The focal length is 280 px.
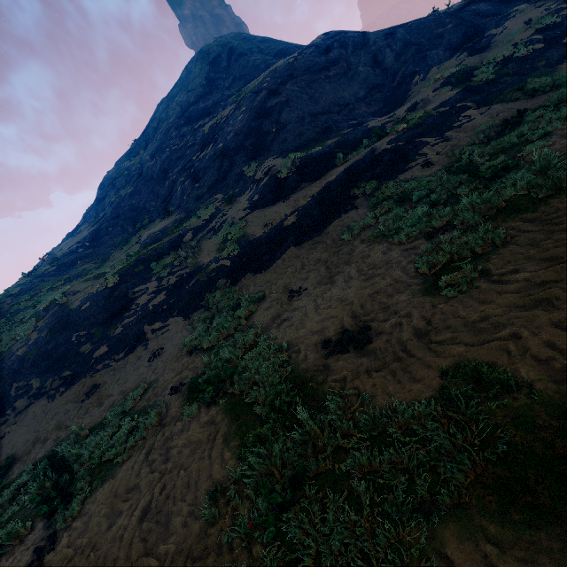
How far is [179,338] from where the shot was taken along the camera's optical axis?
9969 millimetres

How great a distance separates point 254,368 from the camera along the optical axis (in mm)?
5348

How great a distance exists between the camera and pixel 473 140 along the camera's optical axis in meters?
10.1

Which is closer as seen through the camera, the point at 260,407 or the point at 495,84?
the point at 260,407

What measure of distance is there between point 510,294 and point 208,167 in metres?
19.7

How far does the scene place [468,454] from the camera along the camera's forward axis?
7.23ft

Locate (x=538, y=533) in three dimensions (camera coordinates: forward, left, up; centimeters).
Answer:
(174, -156, -153)

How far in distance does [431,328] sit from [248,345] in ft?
13.4

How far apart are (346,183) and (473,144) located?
4.41 m

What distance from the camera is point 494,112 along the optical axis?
10891 mm

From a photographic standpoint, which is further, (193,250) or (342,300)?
(193,250)

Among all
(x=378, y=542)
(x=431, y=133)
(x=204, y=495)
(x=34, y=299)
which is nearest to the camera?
(x=378, y=542)

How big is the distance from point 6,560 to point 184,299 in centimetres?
803

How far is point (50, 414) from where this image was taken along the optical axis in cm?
1016

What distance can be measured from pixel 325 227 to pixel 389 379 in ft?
26.1

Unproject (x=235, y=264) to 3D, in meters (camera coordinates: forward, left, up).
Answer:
(11.43, 1.95, 0.77)

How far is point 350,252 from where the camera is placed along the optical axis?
8.01 m

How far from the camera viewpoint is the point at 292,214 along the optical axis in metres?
11.6

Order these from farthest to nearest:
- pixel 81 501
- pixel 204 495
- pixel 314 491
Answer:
pixel 81 501 > pixel 204 495 > pixel 314 491

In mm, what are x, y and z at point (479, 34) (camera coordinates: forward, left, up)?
(17359, -12016, 15217)

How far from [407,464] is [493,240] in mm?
3879

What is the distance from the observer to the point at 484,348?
3.01m

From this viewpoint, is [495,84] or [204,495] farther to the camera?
[495,84]
